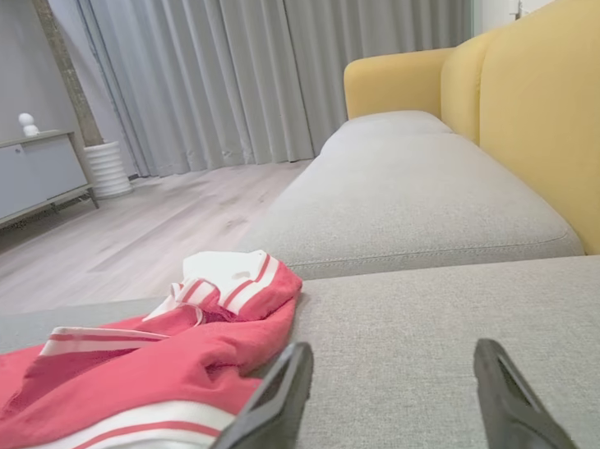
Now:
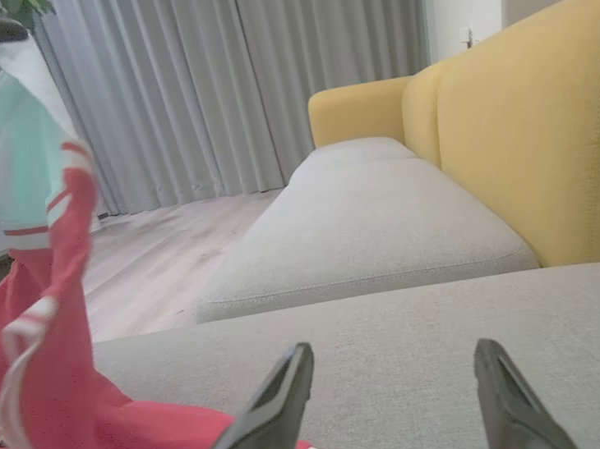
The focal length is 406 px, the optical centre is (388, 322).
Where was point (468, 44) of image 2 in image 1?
[516, 16]
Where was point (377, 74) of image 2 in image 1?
[417, 45]
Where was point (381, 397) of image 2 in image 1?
[422, 382]
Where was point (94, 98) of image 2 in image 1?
[129, 56]
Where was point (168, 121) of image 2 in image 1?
[202, 84]
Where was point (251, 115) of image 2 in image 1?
[285, 81]
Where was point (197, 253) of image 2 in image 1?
[224, 219]
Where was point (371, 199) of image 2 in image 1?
[408, 172]
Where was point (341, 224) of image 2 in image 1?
[376, 196]
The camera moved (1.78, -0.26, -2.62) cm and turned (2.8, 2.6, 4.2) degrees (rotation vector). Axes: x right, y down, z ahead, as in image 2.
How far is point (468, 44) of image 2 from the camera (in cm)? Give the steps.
Same point in image 1: (516, 16)
Lens distortion: too large to triangulate
Depth by eye ~ 200.8 cm
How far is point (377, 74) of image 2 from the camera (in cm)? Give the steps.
Same point in image 1: (417, 45)
Lens distortion: small
Without the rotation = (417, 45) rotated by (-2.8, -2.6, -4.2) degrees = (379, 73)
Disparity in x = 379 - 377 = 2 px, too small to triangulate
Depth by eye ~ 322.9 cm
